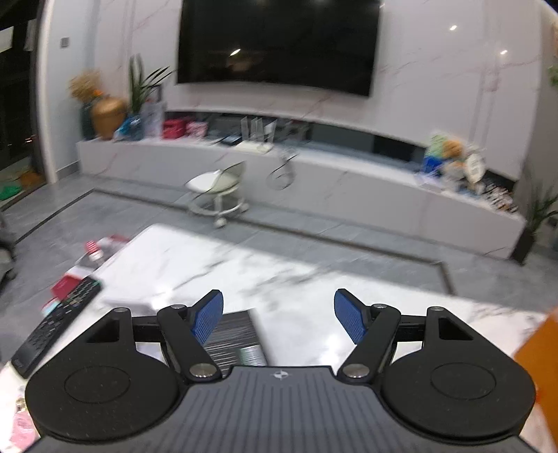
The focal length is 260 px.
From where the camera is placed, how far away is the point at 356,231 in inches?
52.83

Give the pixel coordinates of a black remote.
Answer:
(56, 324)

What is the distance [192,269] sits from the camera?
0.427m

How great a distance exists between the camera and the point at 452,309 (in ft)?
1.252

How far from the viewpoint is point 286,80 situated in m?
1.244

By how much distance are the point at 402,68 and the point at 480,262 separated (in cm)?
119.4

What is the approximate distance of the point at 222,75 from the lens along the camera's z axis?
51.36 inches

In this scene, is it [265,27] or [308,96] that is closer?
[265,27]

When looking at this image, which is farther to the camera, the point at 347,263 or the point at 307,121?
the point at 307,121

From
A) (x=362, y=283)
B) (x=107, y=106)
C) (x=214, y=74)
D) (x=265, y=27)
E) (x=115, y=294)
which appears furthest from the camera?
(x=107, y=106)

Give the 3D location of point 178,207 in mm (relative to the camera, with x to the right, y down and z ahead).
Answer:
(-579, -144, 1406)

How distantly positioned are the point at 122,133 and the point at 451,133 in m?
2.141

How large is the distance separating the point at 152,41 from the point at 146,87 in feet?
1.220

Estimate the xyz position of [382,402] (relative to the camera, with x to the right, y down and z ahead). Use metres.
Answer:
(0.024, 0.040, 0.049)

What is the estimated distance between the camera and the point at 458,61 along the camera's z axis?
0.977m

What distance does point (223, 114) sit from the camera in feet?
5.069

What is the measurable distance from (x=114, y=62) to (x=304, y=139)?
1.692 meters

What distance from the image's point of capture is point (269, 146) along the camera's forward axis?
145.4cm
